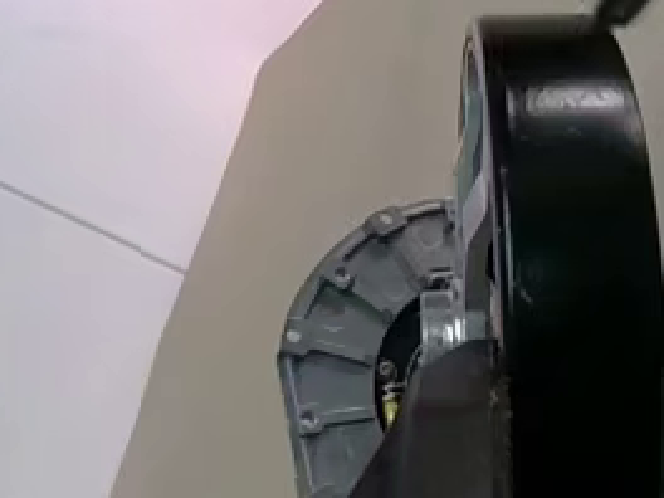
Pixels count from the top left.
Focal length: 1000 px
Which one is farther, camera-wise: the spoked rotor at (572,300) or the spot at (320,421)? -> The spot at (320,421) is more distant.
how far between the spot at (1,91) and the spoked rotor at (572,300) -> About 70.0 cm.
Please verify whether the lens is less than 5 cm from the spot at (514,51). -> No
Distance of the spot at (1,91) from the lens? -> Depth: 73.0 cm.
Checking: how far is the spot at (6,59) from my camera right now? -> I'd estimate 73.7 cm.
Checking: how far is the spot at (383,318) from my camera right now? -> Depth: 18.4 cm.
